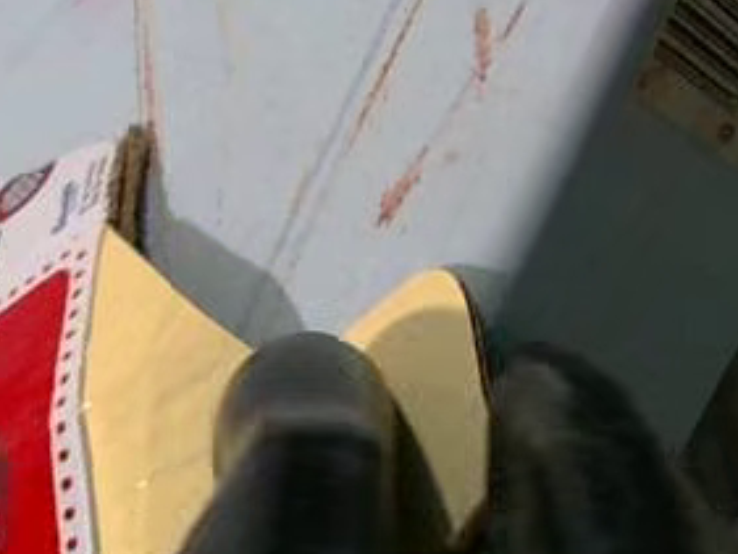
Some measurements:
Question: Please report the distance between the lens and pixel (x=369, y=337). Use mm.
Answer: 113 mm

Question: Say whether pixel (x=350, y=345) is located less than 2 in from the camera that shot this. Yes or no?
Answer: no

